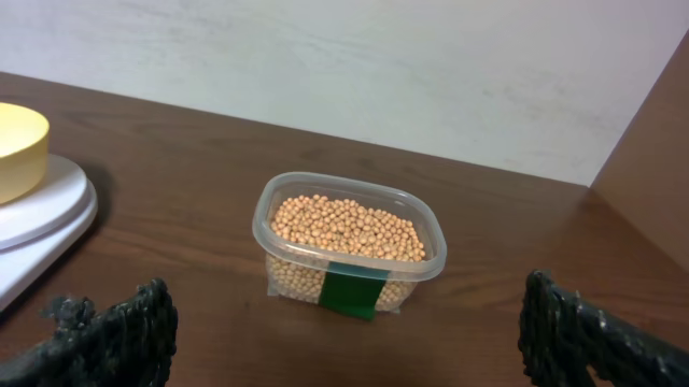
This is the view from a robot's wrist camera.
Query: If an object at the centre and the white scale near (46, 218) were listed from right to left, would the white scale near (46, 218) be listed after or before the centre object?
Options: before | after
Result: after
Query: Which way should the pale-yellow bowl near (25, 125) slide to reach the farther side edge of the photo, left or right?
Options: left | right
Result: right
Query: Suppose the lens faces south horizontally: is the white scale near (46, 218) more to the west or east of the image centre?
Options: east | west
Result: east
